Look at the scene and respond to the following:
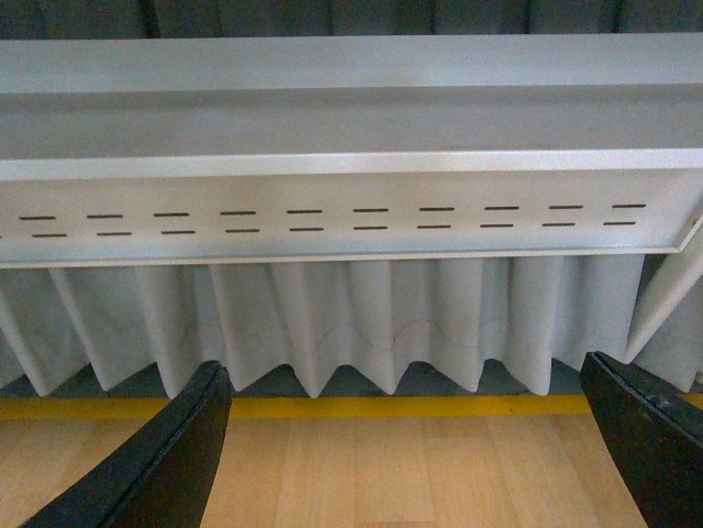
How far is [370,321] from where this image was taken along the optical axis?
0.721 m

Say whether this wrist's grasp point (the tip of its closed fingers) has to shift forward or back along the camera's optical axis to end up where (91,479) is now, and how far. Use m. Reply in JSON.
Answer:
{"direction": "back", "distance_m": 0.033}

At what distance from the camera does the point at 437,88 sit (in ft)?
1.713

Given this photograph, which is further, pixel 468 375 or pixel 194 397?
pixel 468 375

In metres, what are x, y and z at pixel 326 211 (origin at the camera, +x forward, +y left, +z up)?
(0.646, 0.037, 0.085)

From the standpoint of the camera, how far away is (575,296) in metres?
0.731

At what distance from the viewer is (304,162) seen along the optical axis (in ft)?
1.610

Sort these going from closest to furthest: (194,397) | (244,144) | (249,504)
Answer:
1. (194,397)
2. (244,144)
3. (249,504)

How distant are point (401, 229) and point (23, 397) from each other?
70.1 centimetres

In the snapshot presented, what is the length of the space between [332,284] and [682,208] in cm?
54.9

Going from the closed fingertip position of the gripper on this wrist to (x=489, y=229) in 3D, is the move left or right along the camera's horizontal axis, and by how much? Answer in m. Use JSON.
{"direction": "right", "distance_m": 0.205}

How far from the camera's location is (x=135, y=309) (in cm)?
72.0

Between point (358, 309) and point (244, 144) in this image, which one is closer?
point (244, 144)

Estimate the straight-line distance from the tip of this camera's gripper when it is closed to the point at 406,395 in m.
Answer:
0.705

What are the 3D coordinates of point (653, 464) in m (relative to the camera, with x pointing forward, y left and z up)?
(0.077, -0.054, -0.035)

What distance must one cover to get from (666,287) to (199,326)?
2.480 feet

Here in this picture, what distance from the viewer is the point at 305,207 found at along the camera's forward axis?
25.09 inches

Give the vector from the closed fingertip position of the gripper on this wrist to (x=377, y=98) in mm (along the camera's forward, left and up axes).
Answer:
(402, -21, 219)

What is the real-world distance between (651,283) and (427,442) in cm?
45.7

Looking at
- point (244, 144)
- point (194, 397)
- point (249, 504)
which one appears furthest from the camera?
point (249, 504)

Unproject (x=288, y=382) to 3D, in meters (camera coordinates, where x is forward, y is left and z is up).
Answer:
(0.763, 0.111, -0.197)

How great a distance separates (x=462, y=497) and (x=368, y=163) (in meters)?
0.527

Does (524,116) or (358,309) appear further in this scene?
(358,309)

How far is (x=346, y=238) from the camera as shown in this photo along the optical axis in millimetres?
689

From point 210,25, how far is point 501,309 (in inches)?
23.00

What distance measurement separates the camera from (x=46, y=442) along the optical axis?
2.362 feet

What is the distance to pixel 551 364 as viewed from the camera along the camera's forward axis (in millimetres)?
722
